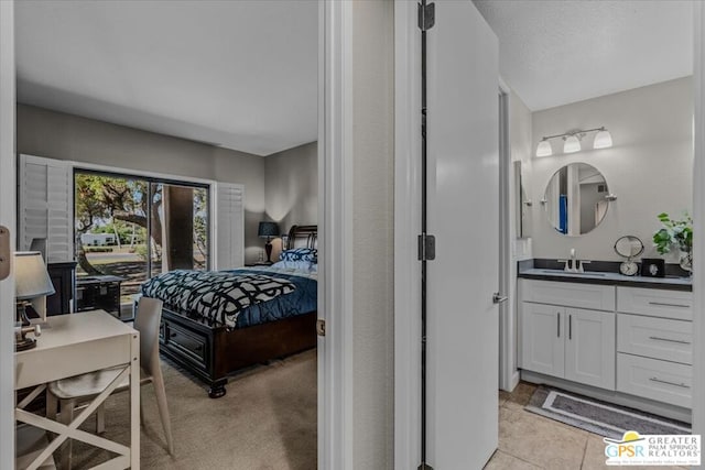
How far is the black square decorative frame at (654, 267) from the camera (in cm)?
251.6
